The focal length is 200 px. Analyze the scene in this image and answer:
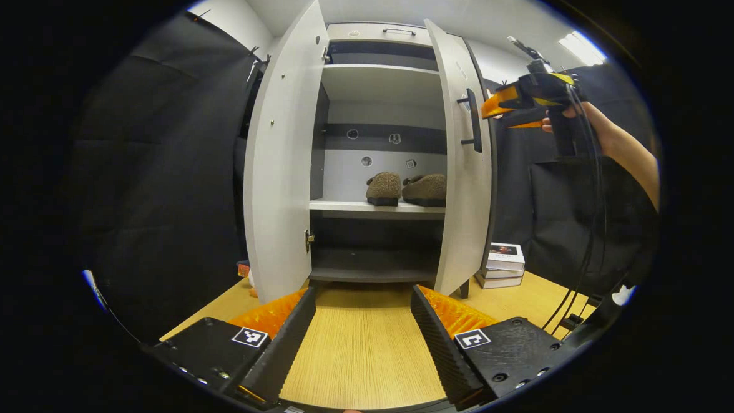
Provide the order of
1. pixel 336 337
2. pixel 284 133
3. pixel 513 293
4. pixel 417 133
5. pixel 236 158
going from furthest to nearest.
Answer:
pixel 236 158
pixel 417 133
pixel 513 293
pixel 336 337
pixel 284 133

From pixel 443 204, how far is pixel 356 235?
1.160 feet

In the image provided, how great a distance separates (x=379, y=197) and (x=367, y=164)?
31.8cm

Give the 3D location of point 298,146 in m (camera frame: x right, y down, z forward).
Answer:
(-0.130, -0.127, 0.346)

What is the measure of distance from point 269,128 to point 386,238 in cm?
54.4

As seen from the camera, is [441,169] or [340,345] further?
[441,169]

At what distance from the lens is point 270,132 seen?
223 mm

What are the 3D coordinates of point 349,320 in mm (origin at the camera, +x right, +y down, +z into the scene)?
(-43, 307, 398)

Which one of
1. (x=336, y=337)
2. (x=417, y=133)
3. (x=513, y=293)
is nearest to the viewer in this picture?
(x=336, y=337)

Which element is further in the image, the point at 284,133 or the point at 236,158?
the point at 236,158

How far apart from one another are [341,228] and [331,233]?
1.47 inches

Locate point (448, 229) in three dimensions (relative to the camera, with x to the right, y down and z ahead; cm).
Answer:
(13.0, 4.2, 29.8)

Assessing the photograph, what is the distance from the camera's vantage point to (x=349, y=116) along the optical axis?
643mm

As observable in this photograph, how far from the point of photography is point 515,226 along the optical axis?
98.9 cm

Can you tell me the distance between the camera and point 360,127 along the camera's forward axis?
65.1 centimetres

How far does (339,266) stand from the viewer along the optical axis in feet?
1.661

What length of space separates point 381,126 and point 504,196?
0.853 m

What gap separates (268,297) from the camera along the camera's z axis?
22.3 cm

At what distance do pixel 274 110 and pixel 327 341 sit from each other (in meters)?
0.476

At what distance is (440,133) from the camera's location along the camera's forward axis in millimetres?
655

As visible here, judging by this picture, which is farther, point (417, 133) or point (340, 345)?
point (417, 133)

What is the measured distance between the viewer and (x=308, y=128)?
38.5 cm

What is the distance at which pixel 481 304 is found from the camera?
418mm
